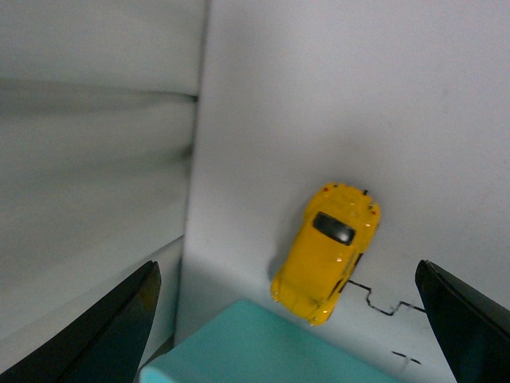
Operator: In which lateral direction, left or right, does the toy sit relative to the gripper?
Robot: right
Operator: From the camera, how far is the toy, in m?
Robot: 0.191
